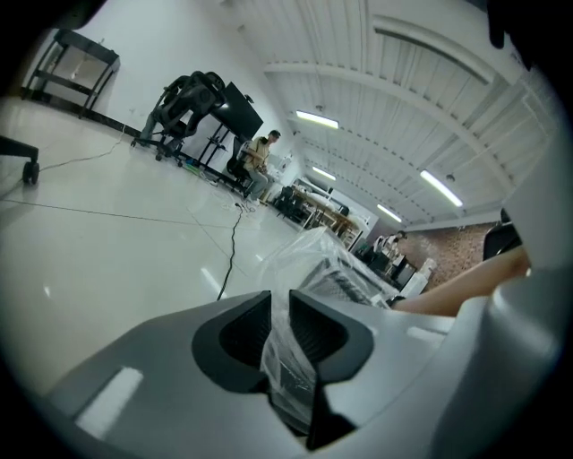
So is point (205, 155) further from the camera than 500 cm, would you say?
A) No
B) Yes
A) No
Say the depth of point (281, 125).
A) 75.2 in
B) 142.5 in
B) 142.5 in
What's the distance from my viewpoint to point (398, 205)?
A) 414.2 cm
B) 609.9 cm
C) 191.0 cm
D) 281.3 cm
A) 414.2 cm
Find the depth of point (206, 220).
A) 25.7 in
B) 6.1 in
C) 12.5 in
A) 25.7 in
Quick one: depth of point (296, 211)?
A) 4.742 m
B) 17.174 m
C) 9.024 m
A) 4.742 m
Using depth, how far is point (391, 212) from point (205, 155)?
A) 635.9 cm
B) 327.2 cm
A) 635.9 cm
